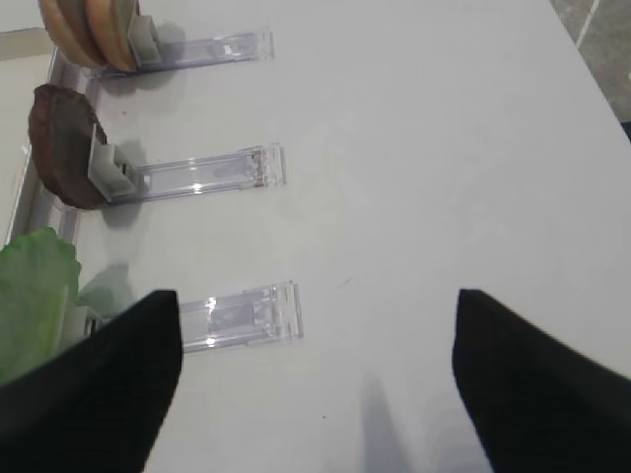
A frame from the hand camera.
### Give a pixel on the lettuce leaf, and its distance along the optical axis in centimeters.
35,297, 25.0 cm

